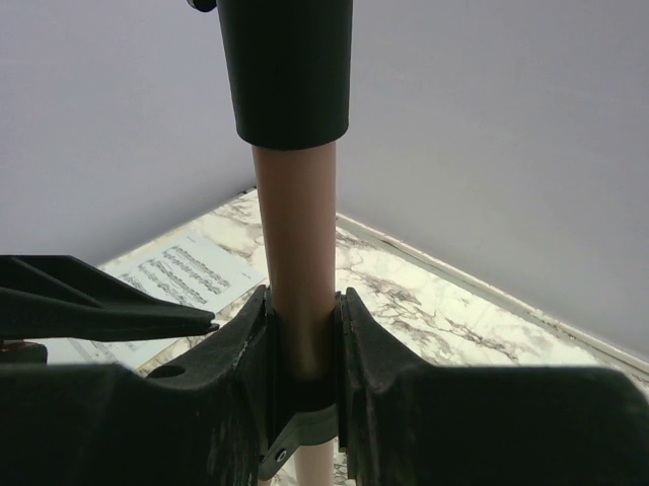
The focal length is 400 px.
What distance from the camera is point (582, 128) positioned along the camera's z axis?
16.86 inches

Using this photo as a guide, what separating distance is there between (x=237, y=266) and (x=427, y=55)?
1.361 feet

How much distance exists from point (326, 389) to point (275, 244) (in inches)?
2.06

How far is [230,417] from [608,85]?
0.481 metres

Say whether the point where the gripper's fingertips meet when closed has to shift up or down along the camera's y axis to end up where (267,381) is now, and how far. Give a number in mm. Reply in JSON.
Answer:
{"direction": "down", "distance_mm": 18}

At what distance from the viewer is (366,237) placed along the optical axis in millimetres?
714

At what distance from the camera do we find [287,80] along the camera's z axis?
7.0 centimetres

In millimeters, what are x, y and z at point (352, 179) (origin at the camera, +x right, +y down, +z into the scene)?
(44, -119, 717)

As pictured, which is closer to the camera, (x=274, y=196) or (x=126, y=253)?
(x=274, y=196)

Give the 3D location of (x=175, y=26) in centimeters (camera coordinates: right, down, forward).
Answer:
(-24.6, -35.6, 63.7)

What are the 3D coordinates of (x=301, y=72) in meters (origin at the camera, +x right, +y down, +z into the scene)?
(-0.005, -0.031, 0.070)

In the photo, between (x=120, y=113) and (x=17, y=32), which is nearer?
(x=17, y=32)

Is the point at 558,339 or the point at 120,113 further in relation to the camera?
the point at 120,113

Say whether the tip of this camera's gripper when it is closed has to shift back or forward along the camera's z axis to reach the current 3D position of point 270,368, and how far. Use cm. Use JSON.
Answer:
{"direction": "back", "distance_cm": 3.3}

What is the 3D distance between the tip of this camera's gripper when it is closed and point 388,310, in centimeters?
43.9

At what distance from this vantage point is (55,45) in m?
0.529

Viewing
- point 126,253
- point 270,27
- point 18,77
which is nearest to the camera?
point 270,27

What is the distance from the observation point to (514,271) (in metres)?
0.580

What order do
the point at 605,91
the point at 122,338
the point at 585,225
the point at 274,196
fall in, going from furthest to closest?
the point at 585,225
the point at 605,91
the point at 122,338
the point at 274,196

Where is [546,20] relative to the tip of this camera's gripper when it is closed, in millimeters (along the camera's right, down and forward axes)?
(230, -251, 254)

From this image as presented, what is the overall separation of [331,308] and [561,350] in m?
0.520

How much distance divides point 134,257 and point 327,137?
66.9cm

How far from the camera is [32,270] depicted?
148 millimetres

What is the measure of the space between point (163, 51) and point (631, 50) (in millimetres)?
627

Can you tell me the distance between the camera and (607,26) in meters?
0.373

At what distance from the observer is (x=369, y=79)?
0.587 metres

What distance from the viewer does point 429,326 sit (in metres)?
0.547
